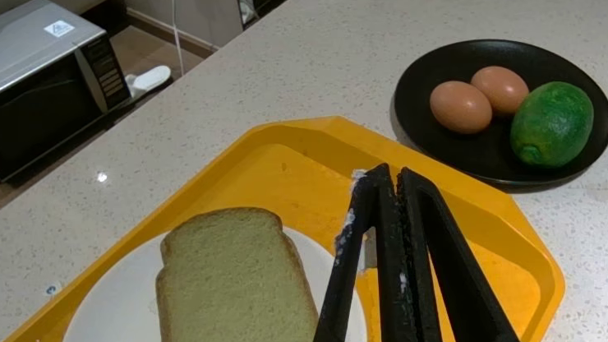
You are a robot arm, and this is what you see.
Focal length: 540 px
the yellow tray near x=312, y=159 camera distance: 0.474 meters
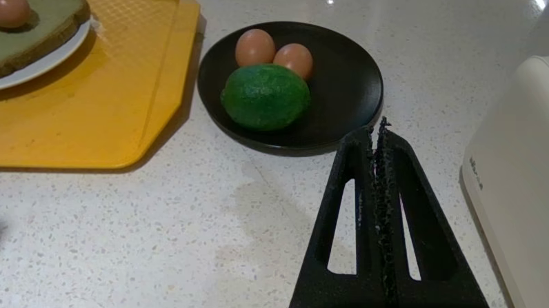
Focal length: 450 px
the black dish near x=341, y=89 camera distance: 0.497 meters
